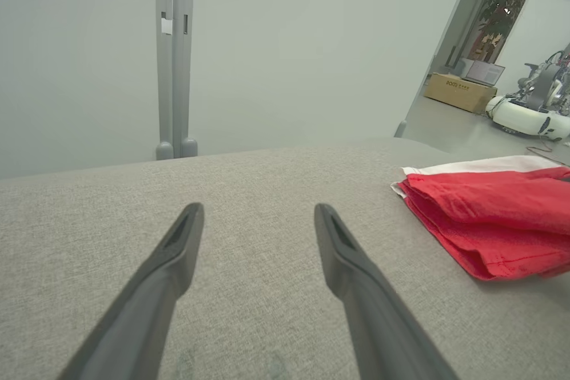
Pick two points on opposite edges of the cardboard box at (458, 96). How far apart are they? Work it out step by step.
True span ~ 25.4 cm
Endpoints: (456, 106), (464, 80)
Apparent span = sqrt((464 - 456)**2 + (106 - 80)**2) = 27 px
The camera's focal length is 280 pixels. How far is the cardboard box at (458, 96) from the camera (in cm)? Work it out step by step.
Depth = focal length * true span / apparent span = 280 * 25.4 / 27 = 263.4 cm
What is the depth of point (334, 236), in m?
0.093
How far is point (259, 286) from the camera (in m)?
0.182
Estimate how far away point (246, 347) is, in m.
0.148
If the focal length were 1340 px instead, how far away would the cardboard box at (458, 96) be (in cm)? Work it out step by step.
Depth = focal length * true span / apparent span = 1340 * 25.4 / 27 = 1260.6 cm
